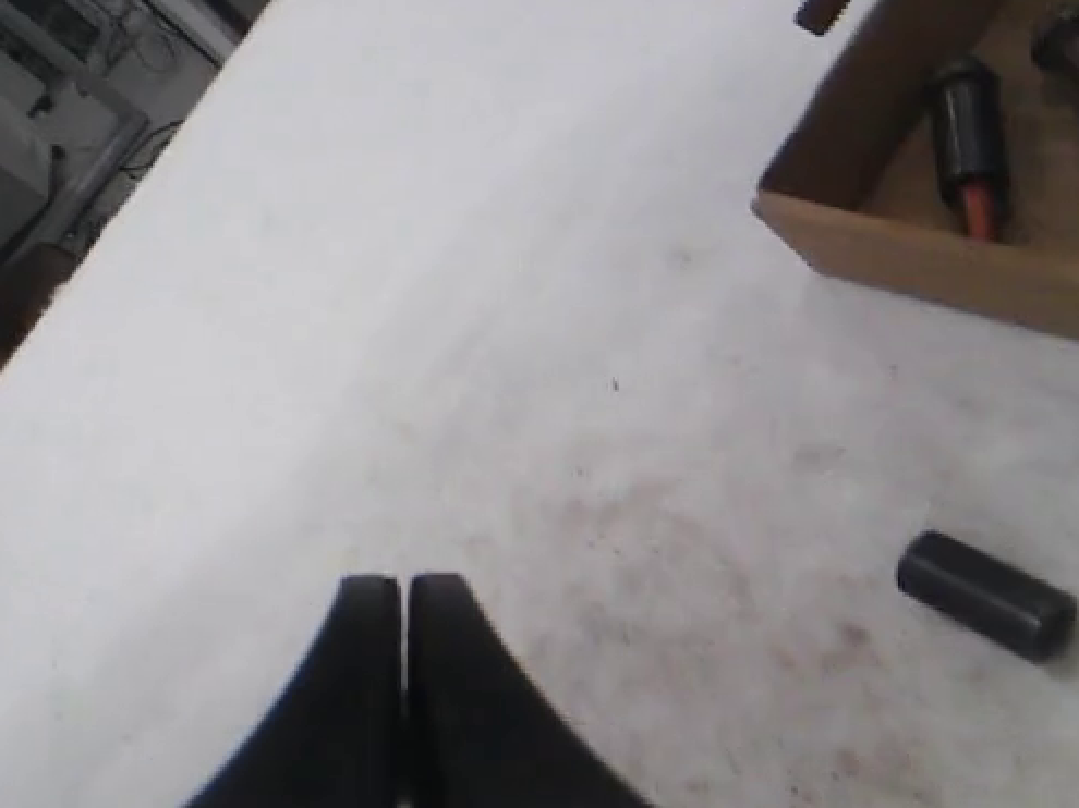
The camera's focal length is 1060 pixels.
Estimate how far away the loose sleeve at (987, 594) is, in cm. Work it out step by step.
Real span ≈ 1.7 cm
Edges: (970, 629), (1003, 563)
Span in the image = √((1003 − 970)² + (629 − 563)²) = 74 px
Distance = focal length × real span / span in the image = 1060 × 1.7 / 74 = 24.4 cm
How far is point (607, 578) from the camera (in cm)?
32.5
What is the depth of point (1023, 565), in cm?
25.2
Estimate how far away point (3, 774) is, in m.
0.479
